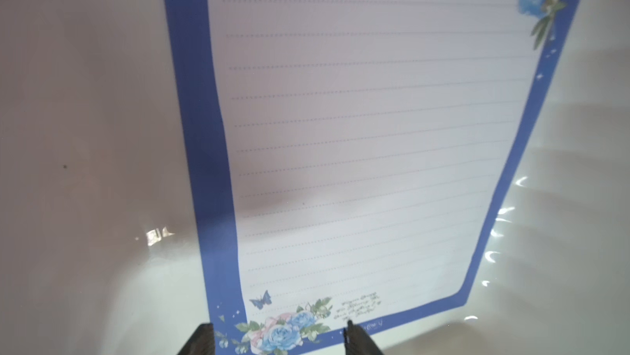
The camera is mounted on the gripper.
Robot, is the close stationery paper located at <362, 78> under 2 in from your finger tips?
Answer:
No
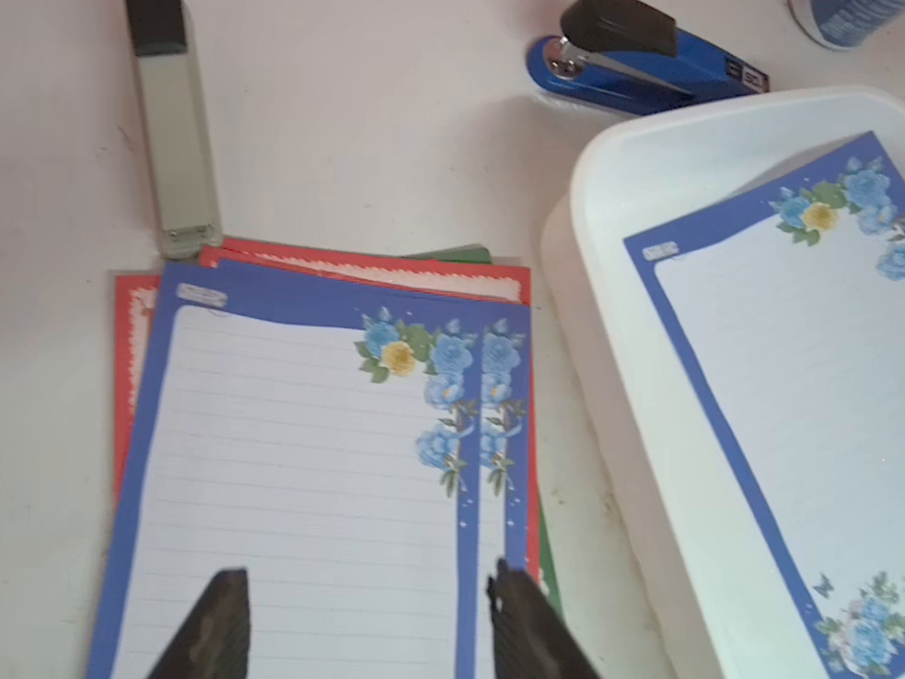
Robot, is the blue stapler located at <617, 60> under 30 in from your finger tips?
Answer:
Yes
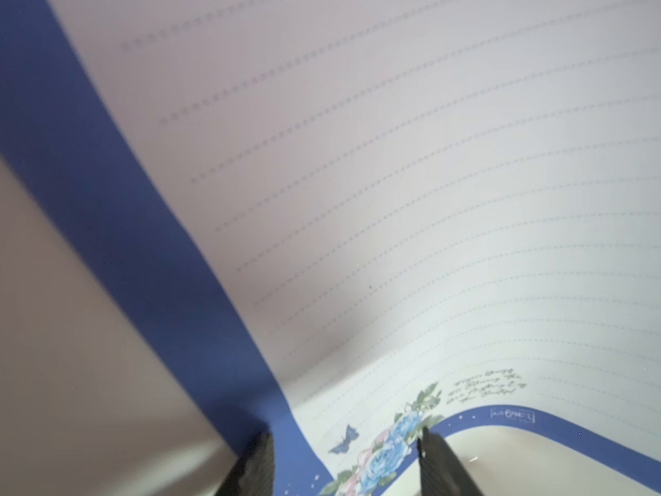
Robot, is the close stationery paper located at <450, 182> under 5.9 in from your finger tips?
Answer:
Yes
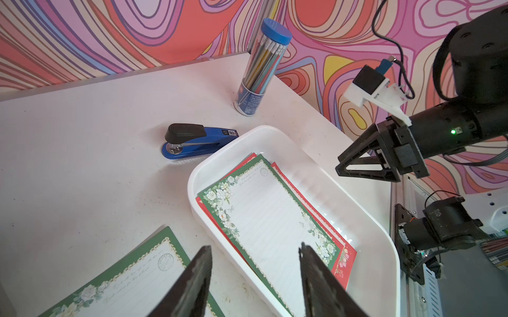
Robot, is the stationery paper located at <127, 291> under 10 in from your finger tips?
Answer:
Yes
